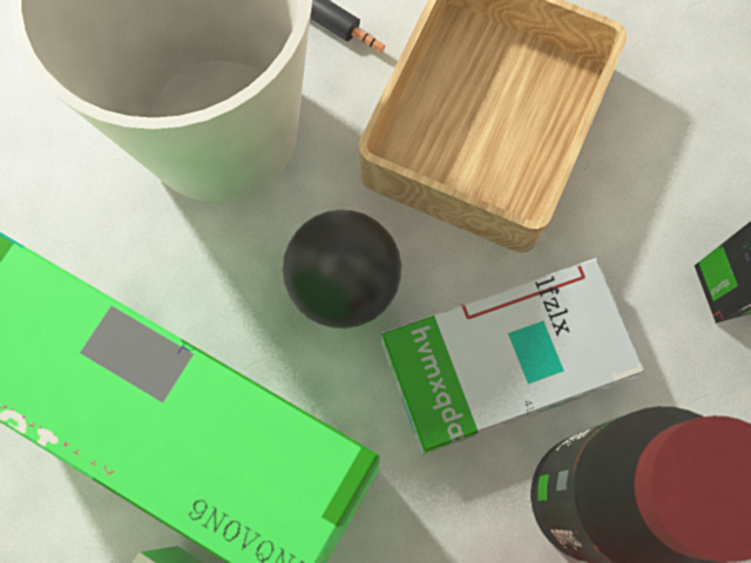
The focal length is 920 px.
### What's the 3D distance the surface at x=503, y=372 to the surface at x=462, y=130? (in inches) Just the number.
3.7

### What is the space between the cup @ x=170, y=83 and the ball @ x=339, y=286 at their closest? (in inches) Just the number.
0.9

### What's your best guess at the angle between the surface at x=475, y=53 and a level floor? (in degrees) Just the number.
0

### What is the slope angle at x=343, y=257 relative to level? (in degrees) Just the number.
7

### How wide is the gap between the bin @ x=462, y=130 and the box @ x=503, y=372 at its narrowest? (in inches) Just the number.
0.5

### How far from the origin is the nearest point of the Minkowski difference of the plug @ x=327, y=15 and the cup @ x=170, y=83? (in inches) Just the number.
1.0

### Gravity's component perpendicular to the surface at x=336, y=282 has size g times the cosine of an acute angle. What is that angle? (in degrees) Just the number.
26

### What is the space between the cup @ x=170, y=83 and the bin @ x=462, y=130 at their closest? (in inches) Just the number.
0.9

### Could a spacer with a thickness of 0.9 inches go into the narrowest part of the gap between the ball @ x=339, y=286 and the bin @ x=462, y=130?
no

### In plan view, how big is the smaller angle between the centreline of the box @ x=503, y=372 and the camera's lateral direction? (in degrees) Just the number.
20

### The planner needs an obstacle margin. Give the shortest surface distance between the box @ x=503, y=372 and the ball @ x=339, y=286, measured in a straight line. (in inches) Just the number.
0.2

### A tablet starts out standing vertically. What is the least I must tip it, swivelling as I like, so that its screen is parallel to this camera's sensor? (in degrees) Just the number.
76

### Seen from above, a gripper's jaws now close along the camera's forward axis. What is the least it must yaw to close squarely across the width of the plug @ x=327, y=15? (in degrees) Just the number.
35

